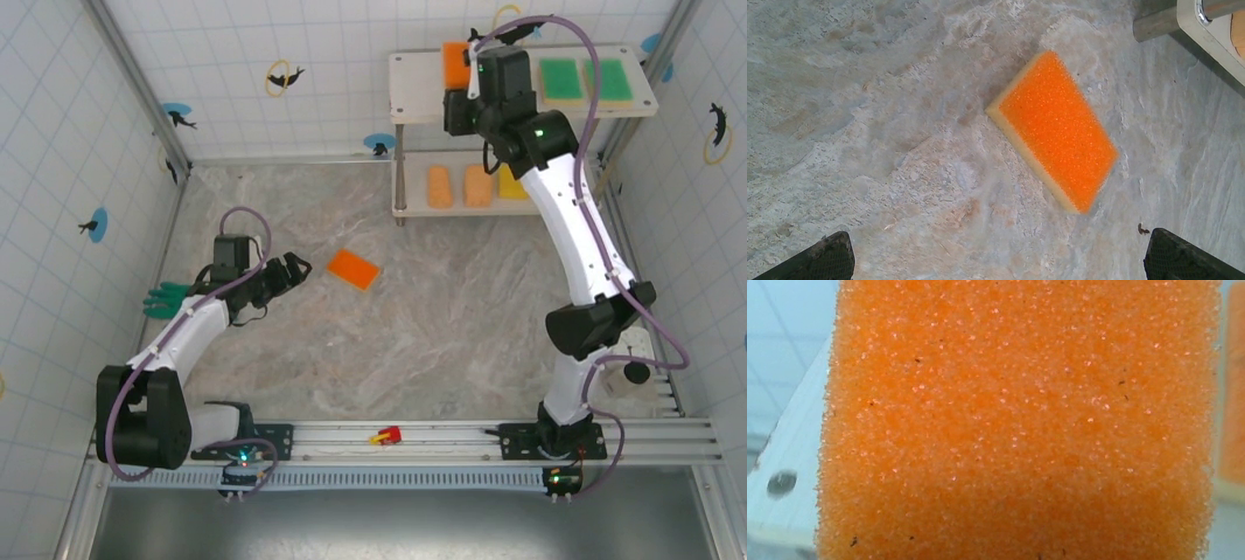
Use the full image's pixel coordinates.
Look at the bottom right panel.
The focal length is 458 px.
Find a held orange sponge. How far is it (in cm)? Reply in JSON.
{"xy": [1019, 403], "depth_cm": 7.9}
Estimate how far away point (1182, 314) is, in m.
0.078
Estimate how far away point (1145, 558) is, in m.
0.076
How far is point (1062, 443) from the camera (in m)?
0.078
